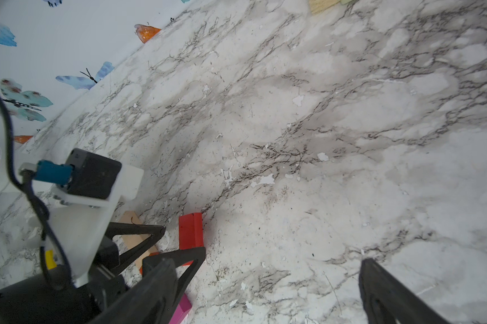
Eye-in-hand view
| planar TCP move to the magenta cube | 0.098 m to the left and 0.167 m down |
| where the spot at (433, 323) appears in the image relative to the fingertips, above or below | below |
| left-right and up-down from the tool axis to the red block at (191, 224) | 0.097 m to the left and 0.092 m down |
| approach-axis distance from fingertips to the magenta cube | 0.074 m |
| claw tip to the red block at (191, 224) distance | 0.186 m |
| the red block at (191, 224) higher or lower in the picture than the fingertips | higher |
